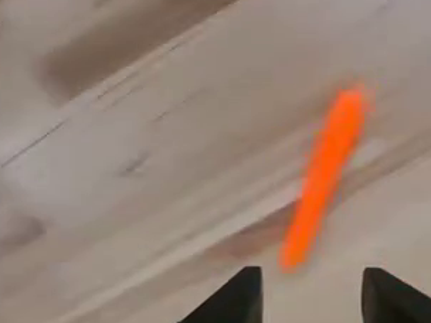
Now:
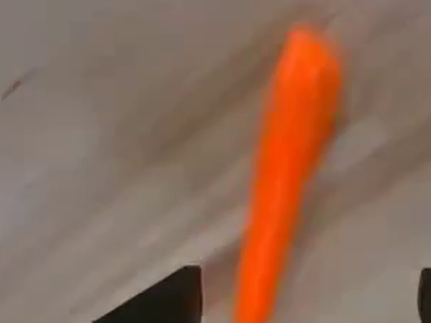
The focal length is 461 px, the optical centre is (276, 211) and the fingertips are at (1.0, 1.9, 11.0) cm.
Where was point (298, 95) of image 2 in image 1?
[342, 123]
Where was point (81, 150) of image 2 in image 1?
[213, 139]
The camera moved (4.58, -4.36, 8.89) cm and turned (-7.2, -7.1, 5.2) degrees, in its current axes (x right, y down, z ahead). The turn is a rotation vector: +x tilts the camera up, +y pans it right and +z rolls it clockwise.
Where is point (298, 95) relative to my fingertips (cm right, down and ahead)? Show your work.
Same point in image 1: (342, 123)
Lens distortion: small
With the camera's turn undone = (342, 123) rotated by (7.2, 7.1, -5.2) degrees = (393, 49)
Disparity in x = 393 - 298 = 95 px
Pixels from centre = 393 - 276 = 117 px
Depth = (focal length * move right - pixels from centre * move ahead) / disparity = (461 * 4.58 - 117 * 8.89) / 95 = (2111.38 - 1040.13) / 95 = 1071.25 / 95 = 11.3 cm
Right of the camera = (x - centre x) * depth / focal length = (298 - 276) * 11.3 / 461 = 0.5 cm
Down from the camera = (y - centre y) * depth / focal length = (95 - 211) * 11.3 / 461 = -2.8 cm
From the fingertips = (right, down, depth) - fingertips = (0.5, -2.8, 11.3) - (1.0, 1.9, 11.0) = (-0.5, -4.7, 0.3) cm
Between the fingers? no
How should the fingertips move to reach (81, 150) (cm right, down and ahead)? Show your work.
Same point in image 1: (213, 139)
Lens distortion: small
With the camera's turn undone = (213, 139) rotated by (7.2, 7.1, -5.2) degrees = (261, 83)
Disparity in x = 261 - 81 = 180 px
Pixels from centre = 261 - 276 = -15 px
Depth = (focal length * move right - pixels from centre * move ahead) / disparity = (461 * 4.58 - (-15) * 8.89) / 180 = (2111.38 - (-133.35)) / 180 = 2244.73 / 180 = 12.5 cm
Right of the camera = (x - centre x) * depth / focal length = (81 - 276) * 12.5 / 461 = -5.3 cm
Down from the camera = (y - centre y) * depth / focal length = (150 - 211) * 12.5 / 461 = -1.7 cm
From the fingertips = (right, down, depth) - fingertips = (-5.3, -1.7, 12.5) - (1.0, 1.9, 11.0) = (-6.3, -3.6, 1.5) cm
Between the fingers? no
